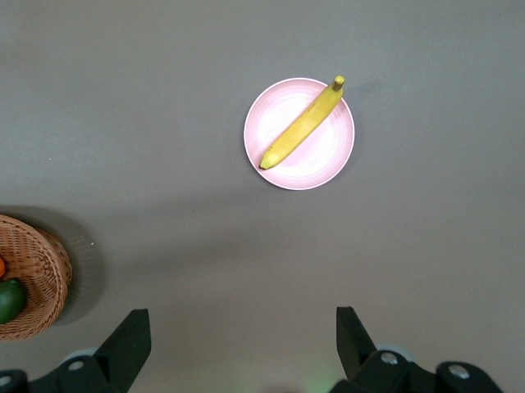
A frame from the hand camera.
<question>Quick check: the banana wider than 2.4 centimetres? Yes or no?</question>
<answer>yes</answer>
<question>Length of the banana (longest side), in centimetres? Roughly is fine. Don't use digits.</question>
<answer>nineteen centimetres</answer>
<question>How far away does the banana sit from the point where this was shot, in centimetres? Roughly is fine. Don't use digits.</question>
<answer>fifty-four centimetres</answer>
<question>For this image, determine the depth of the plate. Measure in centimetres. Roughly is fine. Don't use digits.</question>
<answer>fifty-eight centimetres</answer>
<question>Distance, the banana @ (303, 127) to the plate @ (329, 160), in centimetres? Roughly is fine. Don't use digits.</question>
<answer>nine centimetres</answer>
